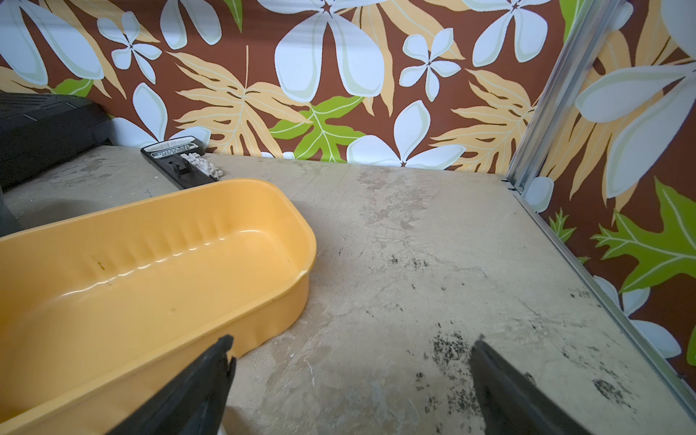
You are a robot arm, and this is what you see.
Operator: is the gripper right of the yellow bin located at <150, 264>
(Y/N)
Robot: Y
Operator: Along the gripper's forward direction, how far do the fingertips have left to the yellow bin located at <150, 264>? A rough figure will do.
Robot: ~14 centimeters
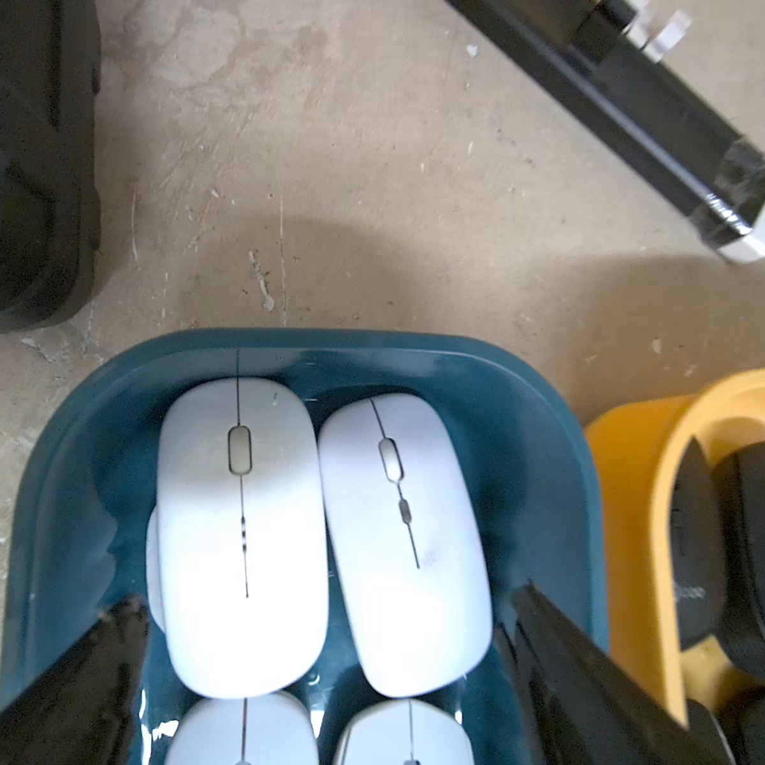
Operator: is the gripper right of the blue bin located at <544, 409>
(Y/N)
Robot: N
Operator: Along the gripper's forward direction, how far do the fingertips have left to the blue bin located at <544, 409>? A rough figure will do.
Robot: ~5 centimeters
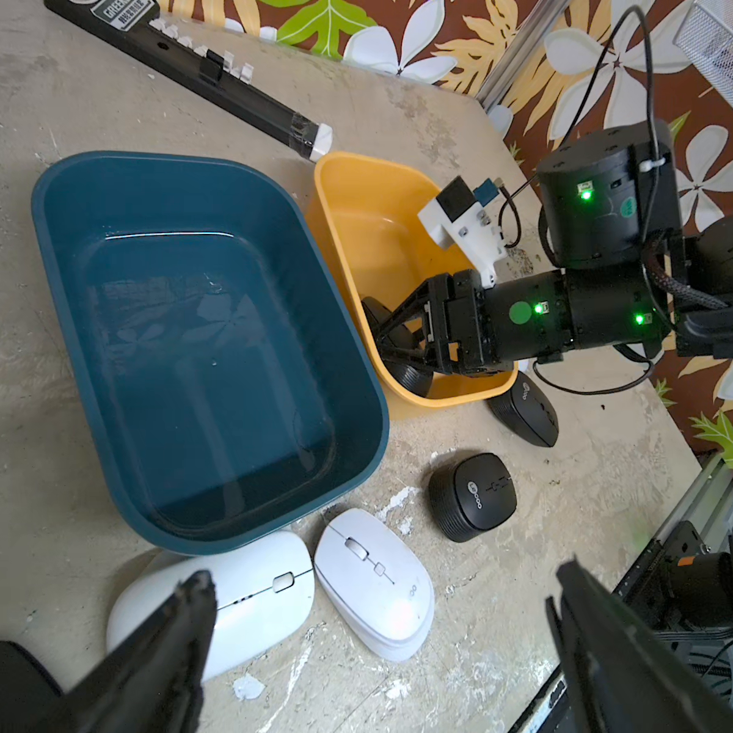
Operator: is the gripper right of the white mouse located at <250, 590>
(Y/N)
Robot: Y
Operator: Along the gripper's forward direction, how far do the fingertips have left to the white mouse located at <250, 590>? A rough figure will do.
Robot: ~9 centimeters
